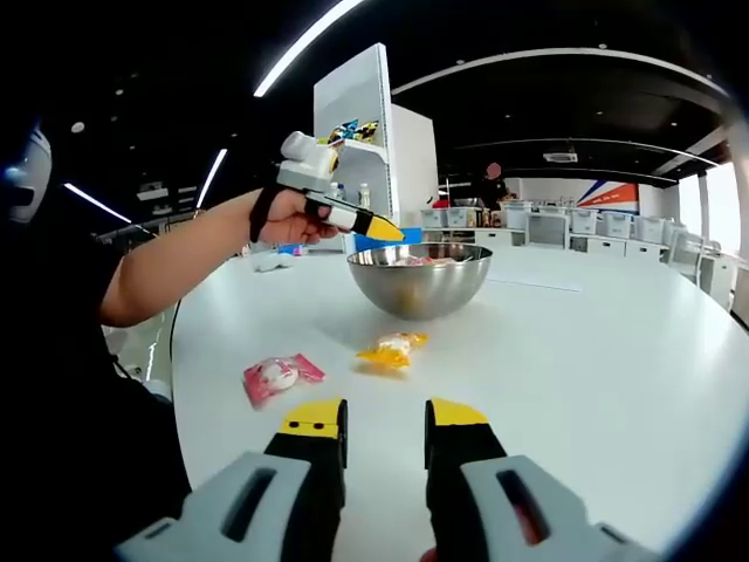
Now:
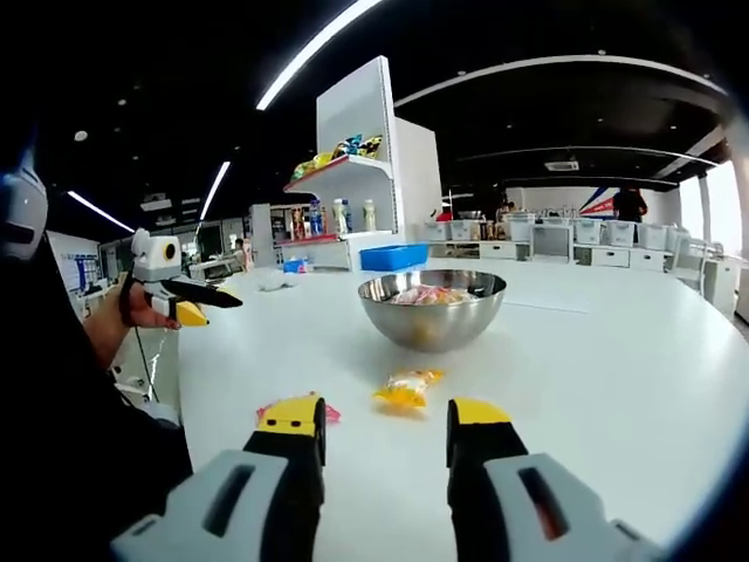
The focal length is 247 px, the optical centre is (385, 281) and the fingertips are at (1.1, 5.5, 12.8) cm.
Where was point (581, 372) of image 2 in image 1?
[568, 343]
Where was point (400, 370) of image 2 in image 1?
[385, 333]
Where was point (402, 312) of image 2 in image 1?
[388, 273]
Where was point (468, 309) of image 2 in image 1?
[453, 273]
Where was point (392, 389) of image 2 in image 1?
[377, 350]
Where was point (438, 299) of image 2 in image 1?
[425, 265]
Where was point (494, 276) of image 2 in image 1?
[481, 248]
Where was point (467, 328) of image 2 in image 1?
[452, 294]
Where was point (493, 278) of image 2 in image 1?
[480, 249]
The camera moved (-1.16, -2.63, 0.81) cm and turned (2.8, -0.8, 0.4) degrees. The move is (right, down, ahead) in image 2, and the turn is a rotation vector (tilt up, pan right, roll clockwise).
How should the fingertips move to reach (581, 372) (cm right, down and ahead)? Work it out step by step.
In image 1: (568, 343)
Lens distortion: too large to triangulate
Depth ≈ 20.5 cm
Right of the camera ≈ 22.7 cm
Down from the camera ≈ 10.6 cm
From the fingertips = (right, down, depth) - fingertips = (22.7, 10.6, 20.5) - (1.1, 5.5, 12.8) = (21.6, 5.1, 7.7) cm
Between the fingers? no
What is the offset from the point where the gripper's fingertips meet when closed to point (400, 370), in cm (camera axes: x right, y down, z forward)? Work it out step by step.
In image 1: (385, 333)
Lens distortion: too large to triangulate
Depth ≈ 28.6 cm
Right of the camera ≈ 1.8 cm
Down from the camera ≈ 10.7 cm
From the fingertips = (right, down, depth) - fingertips = (1.8, 10.7, 28.6) - (1.1, 5.5, 12.8) = (0.7, 5.2, 15.8) cm
Between the fingers? no
